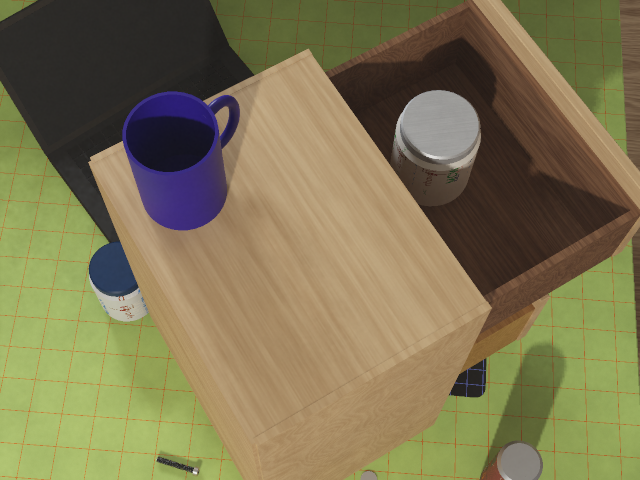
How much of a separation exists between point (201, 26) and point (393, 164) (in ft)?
1.76

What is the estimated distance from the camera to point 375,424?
3.582 ft

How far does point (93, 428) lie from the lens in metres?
1.32

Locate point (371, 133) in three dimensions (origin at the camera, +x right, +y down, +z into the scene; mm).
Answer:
(58, -120, 1154)

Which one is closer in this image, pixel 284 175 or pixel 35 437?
pixel 284 175

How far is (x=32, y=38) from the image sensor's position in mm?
1387

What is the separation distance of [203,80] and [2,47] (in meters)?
0.29

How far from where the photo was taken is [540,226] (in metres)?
1.11

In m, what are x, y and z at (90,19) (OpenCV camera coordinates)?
(-0.317, -0.304, 1.418)

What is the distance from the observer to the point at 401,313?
919 mm

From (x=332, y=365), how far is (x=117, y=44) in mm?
737

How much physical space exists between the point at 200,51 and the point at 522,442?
737 mm

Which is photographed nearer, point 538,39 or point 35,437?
point 35,437

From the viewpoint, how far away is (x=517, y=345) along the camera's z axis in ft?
4.50

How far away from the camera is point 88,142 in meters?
1.47

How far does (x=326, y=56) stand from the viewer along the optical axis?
155.0 cm

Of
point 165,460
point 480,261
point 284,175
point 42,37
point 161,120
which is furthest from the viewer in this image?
point 42,37
